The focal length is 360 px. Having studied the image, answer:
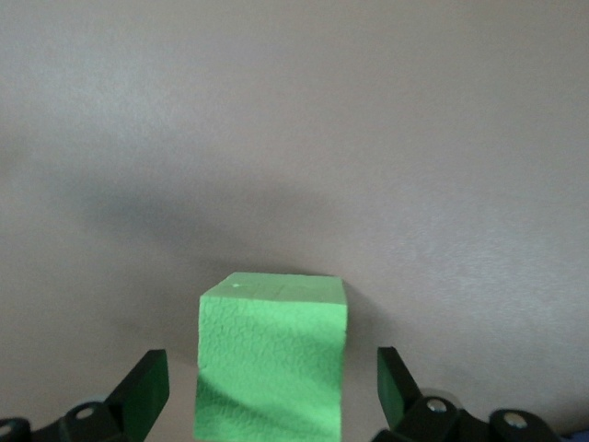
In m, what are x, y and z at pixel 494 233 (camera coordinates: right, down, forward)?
(0.106, 0.006, 0.189)

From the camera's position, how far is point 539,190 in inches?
7.37

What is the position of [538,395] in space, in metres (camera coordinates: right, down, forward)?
(0.127, 0.091, 0.186)

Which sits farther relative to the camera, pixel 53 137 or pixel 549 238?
pixel 53 137

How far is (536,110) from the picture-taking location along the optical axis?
0.188 meters

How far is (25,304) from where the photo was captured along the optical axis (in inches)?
8.38

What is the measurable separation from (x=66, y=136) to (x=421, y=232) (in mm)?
214

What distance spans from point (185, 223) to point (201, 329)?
0.081 meters

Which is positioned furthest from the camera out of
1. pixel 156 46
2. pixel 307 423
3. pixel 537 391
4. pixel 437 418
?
pixel 156 46

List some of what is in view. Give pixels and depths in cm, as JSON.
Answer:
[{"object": "green block", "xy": [272, 359], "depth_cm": 13.6}]

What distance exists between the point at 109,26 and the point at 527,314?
288 millimetres

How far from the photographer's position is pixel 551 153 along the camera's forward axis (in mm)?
187

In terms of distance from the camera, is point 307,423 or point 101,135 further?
point 101,135

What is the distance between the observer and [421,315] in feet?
0.629

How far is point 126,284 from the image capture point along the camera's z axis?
0.679ft

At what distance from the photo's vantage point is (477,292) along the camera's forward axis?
0.189 m

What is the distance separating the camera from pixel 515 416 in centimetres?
9.5

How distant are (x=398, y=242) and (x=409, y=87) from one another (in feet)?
0.278
